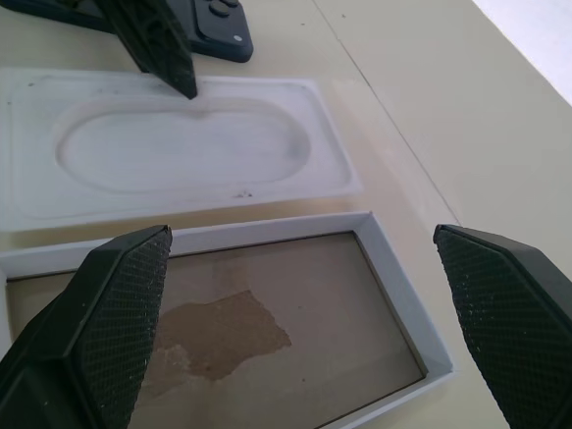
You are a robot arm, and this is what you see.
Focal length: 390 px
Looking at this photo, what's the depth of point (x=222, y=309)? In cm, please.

17.1 cm.

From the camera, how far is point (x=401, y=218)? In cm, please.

25.7 cm.

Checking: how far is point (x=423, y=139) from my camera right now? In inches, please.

13.1 in.

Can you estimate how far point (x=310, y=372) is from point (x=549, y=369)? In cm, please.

12.1 cm.

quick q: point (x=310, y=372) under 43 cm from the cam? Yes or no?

Yes.

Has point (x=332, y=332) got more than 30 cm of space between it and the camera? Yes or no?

No.

